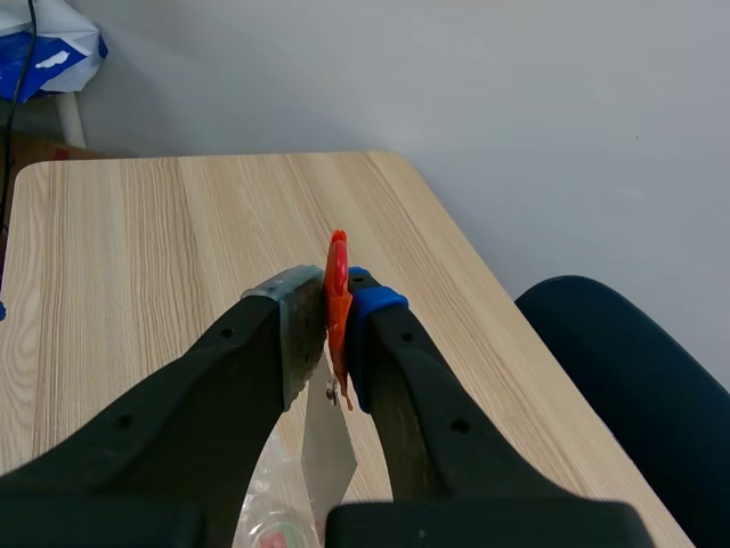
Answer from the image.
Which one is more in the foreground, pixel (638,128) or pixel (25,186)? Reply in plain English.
From the camera's viewpoint, the closer of pixel (638,128) and pixel (25,186) is pixel (25,186).
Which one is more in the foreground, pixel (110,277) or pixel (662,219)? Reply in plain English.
From the camera's viewpoint, the closer of pixel (110,277) and pixel (662,219) is pixel (110,277).
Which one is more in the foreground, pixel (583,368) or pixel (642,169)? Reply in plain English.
From the camera's viewpoint, the closer of pixel (583,368) and pixel (642,169) is pixel (583,368).
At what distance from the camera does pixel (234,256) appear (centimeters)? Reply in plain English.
Pixel (234,256) lies at roughly 56.6cm from the camera.
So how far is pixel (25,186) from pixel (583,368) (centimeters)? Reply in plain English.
As the crow flies, pixel (25,186) to pixel (583,368) is 75.1cm.
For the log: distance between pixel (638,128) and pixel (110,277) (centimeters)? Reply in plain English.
The direct distance between pixel (638,128) and pixel (110,277) works out to 78.7cm.
